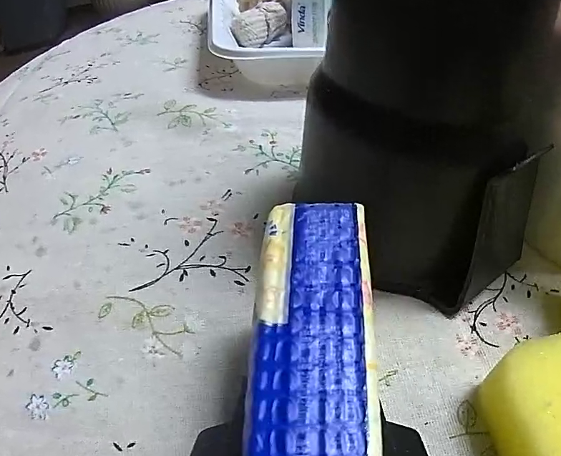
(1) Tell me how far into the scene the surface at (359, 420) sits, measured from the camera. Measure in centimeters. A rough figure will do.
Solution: It's roughly 7 centimeters from the lens.
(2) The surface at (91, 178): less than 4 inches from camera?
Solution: Nope
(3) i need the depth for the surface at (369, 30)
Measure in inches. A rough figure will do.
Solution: It's roughly 4 inches from the lens.
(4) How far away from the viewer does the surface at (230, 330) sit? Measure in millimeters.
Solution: Looks like 145 millimeters.
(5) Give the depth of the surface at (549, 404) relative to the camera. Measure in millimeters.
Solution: 97 millimeters or so.
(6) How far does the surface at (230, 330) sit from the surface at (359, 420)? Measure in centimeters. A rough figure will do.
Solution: I'd say 8 centimeters.
